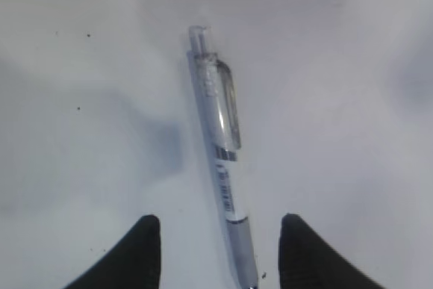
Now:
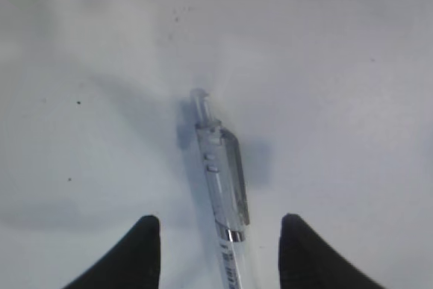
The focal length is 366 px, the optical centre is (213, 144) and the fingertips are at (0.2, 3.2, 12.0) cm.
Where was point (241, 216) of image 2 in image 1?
[234, 142]
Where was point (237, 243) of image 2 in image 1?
[231, 162]
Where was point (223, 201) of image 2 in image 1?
[219, 123]
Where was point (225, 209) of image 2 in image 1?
[220, 130]
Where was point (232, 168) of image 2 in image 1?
[226, 96]
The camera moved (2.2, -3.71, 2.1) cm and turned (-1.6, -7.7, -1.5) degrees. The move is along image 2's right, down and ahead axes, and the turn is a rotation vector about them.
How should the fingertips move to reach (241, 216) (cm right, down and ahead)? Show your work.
Same point in image 1: (234, 142)
Lens distortion: small
Without the rotation = (234, 142) rotated by (1.6, 7.7, 1.5) degrees = (284, 133)
Disparity in y = 133 - 216 = -83 px
Pixels from centre = 133 - 144 = -11 px
Depth = (focal length * move down - pixels from centre * move ahead) / disparity = (366 * (-3.71) - (-11) * 2.1) / (-83) = (-1357.86 - (-23.1)) / (-83) = -1334.76 / (-83) = 16.1 cm
Right of the camera = (x - centre x) * depth / focal length = (241 - 213) * 16.1 / 366 = 1.2 cm
Down from the camera = (y - centre y) * depth / focal length = (216 - 144) * 16.1 / 366 = 3.2 cm
Offset = (right, down, depth) - fingertips = (1.2, 3.2, 16.1) - (0.2, 3.2, 12.0) = (1.0, 0.0, 4.1) cm
Between the fingers? no
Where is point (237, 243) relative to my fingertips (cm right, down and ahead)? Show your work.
Same point in image 1: (231, 162)
Lens distortion: small
Without the rotation = (231, 162) rotated by (1.6, 7.7, 1.5) degrees = (281, 153)
Disparity in y = 153 - 243 = -90 px
Pixels from centre = 153 - 144 = 9 px
Depth = (focal length * move down - pixels from centre * move ahead) / disparity = (366 * (-3.71) - 9 * 2.1) / (-90) = (-1357.86 - 18.9) / (-90) = -1376.76 / (-90) = 15.3 cm
Right of the camera = (x - centre x) * depth / focal length = (237 - 213) * 15.3 / 366 = 1.0 cm
Down from the camera = (y - centre y) * depth / focal length = (243 - 144) * 15.3 / 366 = 4.1 cm
Offset = (right, down, depth) - fingertips = (1.0, 4.1, 15.3) - (0.2, 3.2, 12.0) = (0.8, 0.9, 3.3) cm
Between the fingers? no
